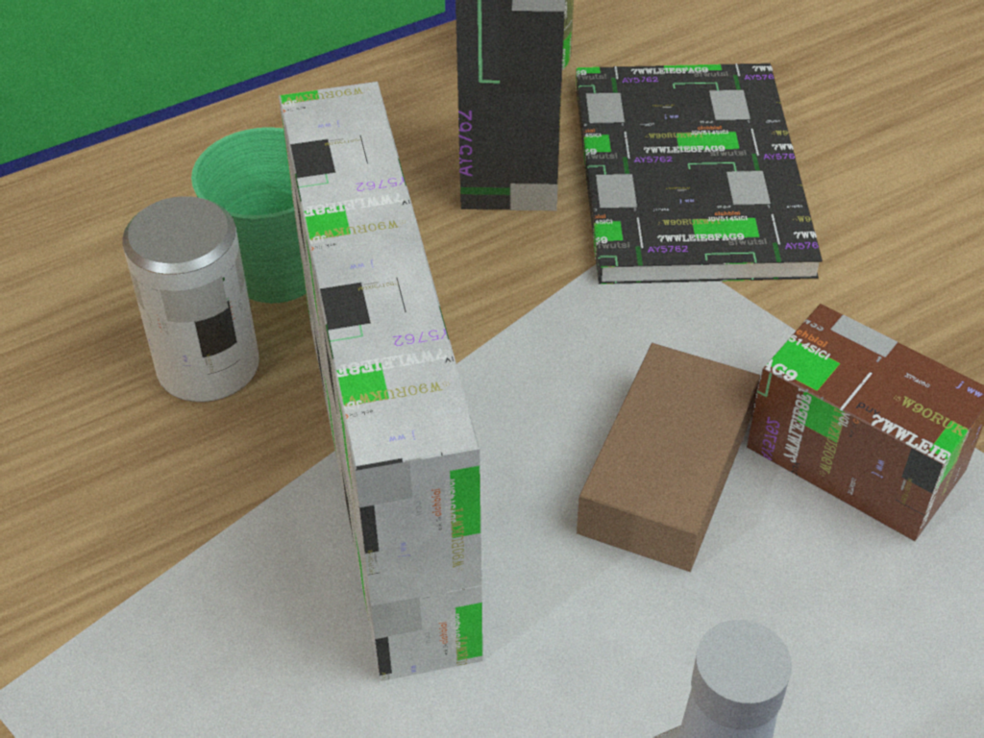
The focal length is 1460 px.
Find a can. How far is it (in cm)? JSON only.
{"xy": [192, 297], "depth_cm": 85.6}
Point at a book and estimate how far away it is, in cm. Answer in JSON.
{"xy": [692, 176], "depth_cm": 104.7}
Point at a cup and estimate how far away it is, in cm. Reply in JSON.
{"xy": [257, 188], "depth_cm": 99.6}
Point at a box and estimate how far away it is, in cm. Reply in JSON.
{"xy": [387, 383], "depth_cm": 68.9}
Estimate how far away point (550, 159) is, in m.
1.012
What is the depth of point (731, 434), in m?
0.861
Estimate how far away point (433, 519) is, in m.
0.696
